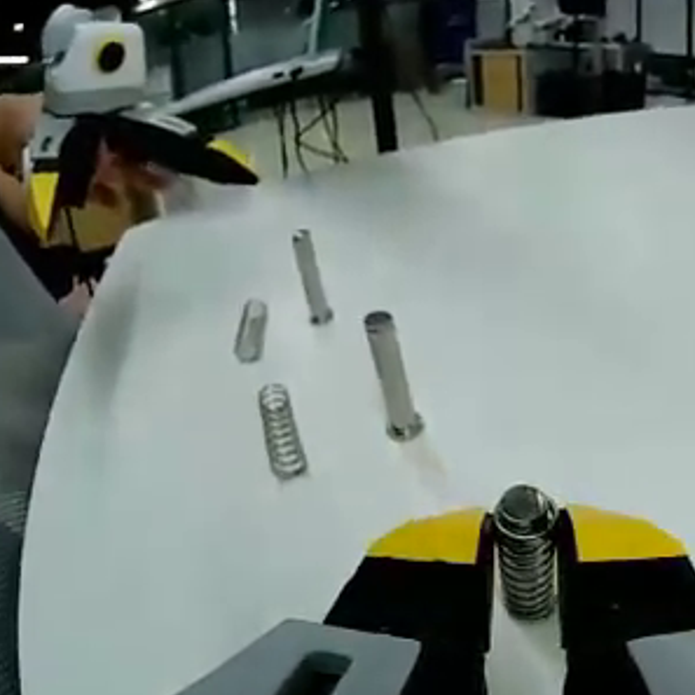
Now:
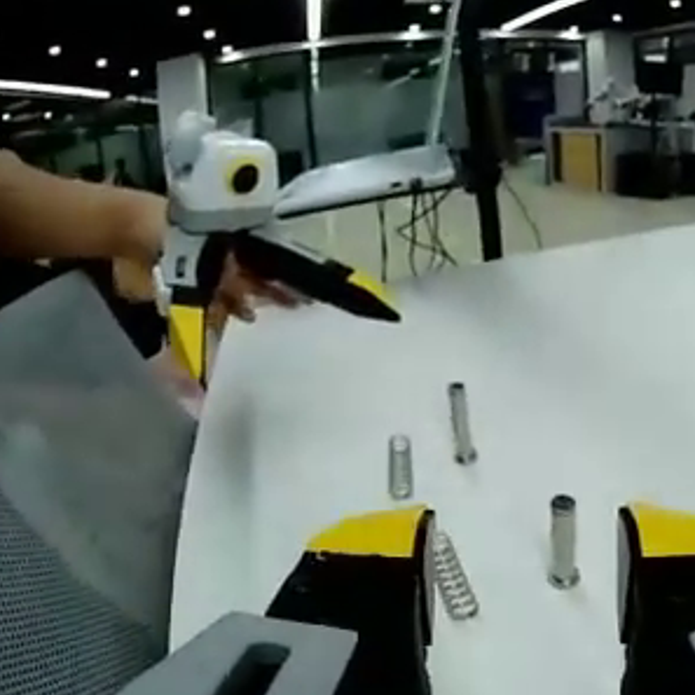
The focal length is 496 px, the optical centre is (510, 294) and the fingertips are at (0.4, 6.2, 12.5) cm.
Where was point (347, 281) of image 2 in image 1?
[207, 148]
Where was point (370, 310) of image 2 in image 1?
[233, 176]
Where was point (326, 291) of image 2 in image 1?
[192, 164]
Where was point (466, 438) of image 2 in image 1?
[320, 296]
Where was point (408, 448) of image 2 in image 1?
[264, 314]
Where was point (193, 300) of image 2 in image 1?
[51, 168]
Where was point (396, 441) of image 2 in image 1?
[252, 306]
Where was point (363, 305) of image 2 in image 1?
[227, 173]
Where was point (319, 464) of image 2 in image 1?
[183, 338]
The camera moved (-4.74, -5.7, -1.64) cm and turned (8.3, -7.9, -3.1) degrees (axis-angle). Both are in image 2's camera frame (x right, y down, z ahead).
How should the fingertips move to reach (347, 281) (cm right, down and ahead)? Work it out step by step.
In image 1: (207, 148)
Lens distortion: too large to triangulate
Estimated depth ≈ 34.2 cm
Right of the camera ≈ -11.7 cm
Down from the camera ≈ -0.9 cm
Offset = (right, down, depth) − fingertips = (-11.7, -0.9, 34.2) − (0.4, 6.2, 12.5) = (-12.1, -7.1, 21.7) cm
Between the fingers? no
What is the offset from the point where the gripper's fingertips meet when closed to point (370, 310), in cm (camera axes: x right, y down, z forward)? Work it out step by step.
In image 1: (233, 176)
Lens distortion: too large to triangulate
Estimated depth ≈ 34.9 cm
Right of the camera ≈ -10.1 cm
Down from the camera ≈ 1.1 cm
Offset = (right, down, depth) − fingertips = (-10.1, 1.1, 34.9) − (0.4, 6.2, 12.5) = (-10.5, -5.1, 22.4) cm
Between the fingers? no
